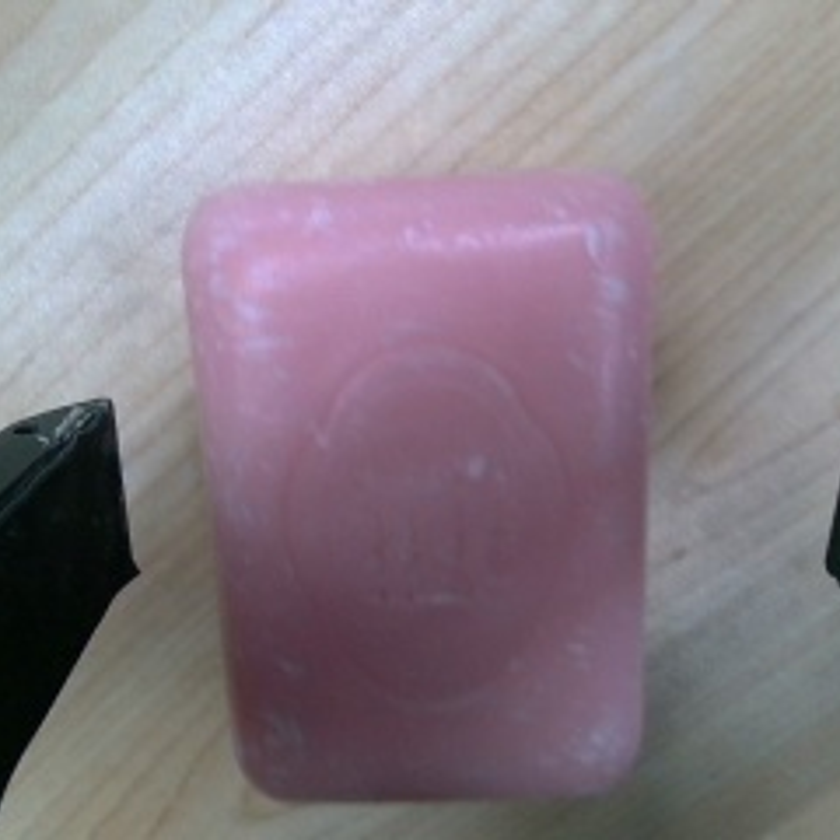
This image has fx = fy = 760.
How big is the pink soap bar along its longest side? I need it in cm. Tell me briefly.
The overall length of the pink soap bar works out to 7.3 centimetres.

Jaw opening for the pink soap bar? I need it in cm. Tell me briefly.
For the pink soap bar, the width is 4.9 centimetres.

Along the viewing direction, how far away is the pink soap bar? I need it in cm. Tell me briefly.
Looking through the camera, the pink soap bar is about 8.1 centimetres away.

